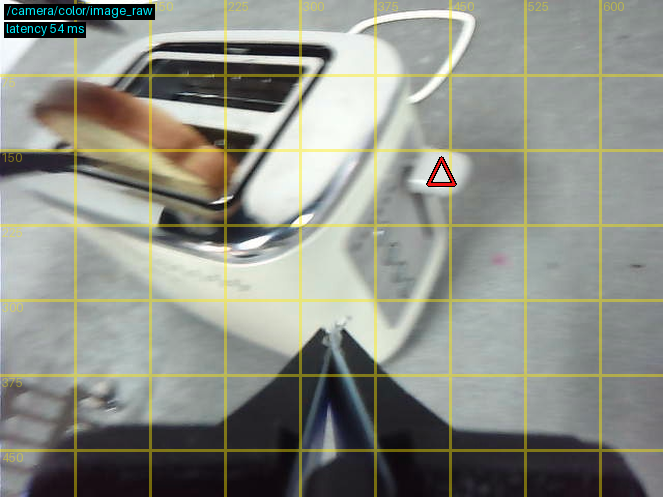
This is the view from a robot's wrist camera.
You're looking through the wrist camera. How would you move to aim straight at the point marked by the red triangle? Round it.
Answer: 6 centimeters right / 2 centimeters up
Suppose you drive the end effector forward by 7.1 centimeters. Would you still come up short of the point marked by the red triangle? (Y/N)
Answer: Y
